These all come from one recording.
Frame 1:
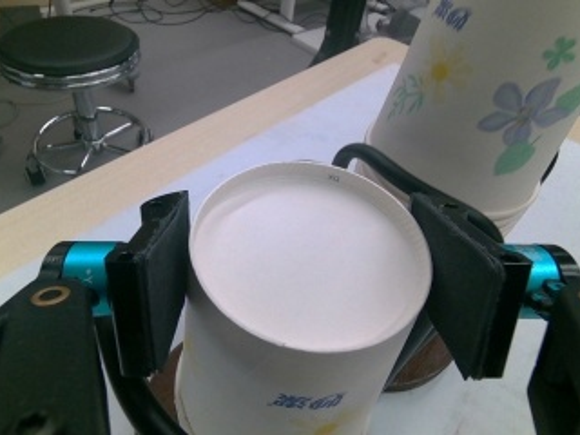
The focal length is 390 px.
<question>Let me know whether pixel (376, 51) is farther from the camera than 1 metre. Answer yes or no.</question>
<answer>No</answer>
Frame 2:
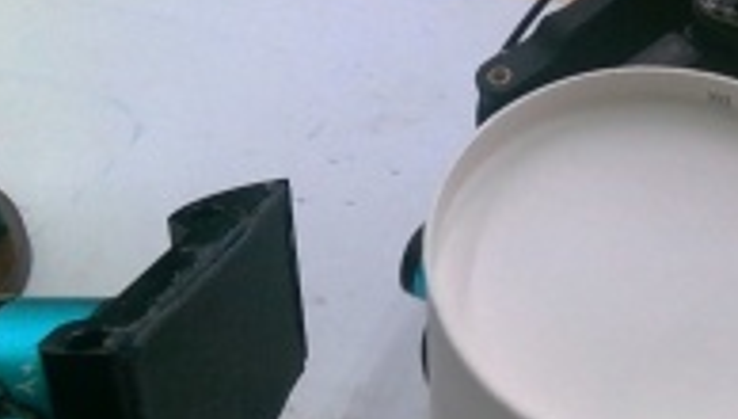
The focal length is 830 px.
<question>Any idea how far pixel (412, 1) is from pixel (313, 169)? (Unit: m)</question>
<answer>Around 0.166 metres</answer>
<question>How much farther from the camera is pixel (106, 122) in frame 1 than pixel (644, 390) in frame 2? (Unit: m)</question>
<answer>1.208 metres</answer>
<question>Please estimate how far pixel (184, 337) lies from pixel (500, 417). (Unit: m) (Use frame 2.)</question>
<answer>Around 0.030 metres</answer>
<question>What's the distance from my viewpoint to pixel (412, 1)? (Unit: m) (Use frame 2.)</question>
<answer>Around 0.479 metres</answer>
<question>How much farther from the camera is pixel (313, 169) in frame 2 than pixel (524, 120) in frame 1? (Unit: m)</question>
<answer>0.232 metres</answer>
